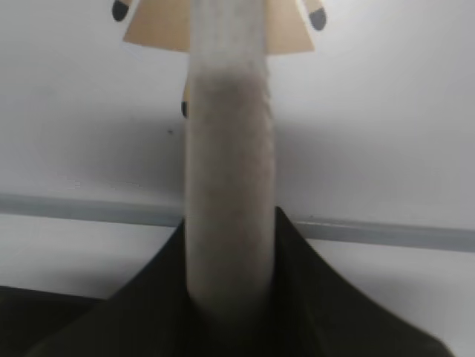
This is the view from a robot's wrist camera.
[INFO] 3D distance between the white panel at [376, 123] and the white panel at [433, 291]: 6.7 cm
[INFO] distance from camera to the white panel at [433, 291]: 13.4 cm
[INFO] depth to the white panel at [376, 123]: 11.7 cm
